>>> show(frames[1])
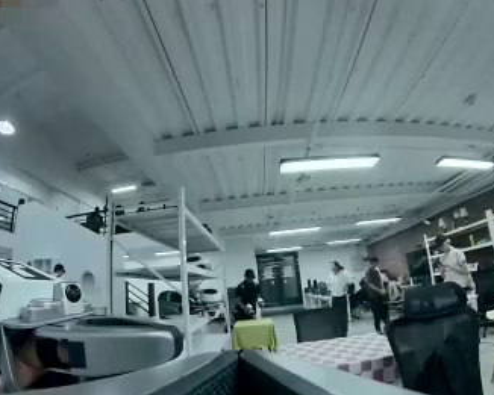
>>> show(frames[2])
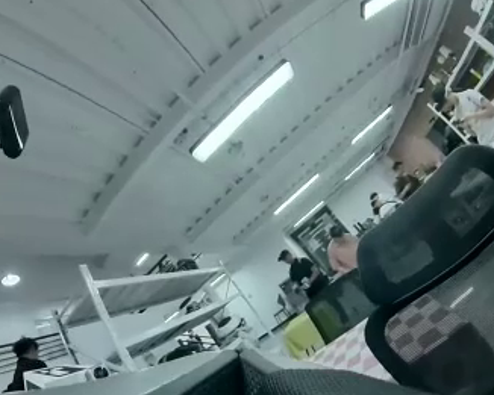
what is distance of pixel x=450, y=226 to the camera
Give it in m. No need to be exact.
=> about 0.3 meters
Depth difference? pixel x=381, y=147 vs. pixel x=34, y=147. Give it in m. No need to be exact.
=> about 3.8 meters
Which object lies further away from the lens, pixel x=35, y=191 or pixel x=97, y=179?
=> pixel x=97, y=179
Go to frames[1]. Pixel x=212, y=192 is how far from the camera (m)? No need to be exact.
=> about 4.0 meters
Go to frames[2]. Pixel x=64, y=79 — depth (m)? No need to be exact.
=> about 1.2 meters
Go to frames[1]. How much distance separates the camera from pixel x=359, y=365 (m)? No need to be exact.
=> about 1.0 meters
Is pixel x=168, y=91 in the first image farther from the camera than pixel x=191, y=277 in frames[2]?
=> nope
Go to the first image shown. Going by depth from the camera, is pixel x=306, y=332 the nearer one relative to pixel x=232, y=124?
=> yep
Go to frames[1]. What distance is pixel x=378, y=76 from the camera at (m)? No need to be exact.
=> about 1.9 meters
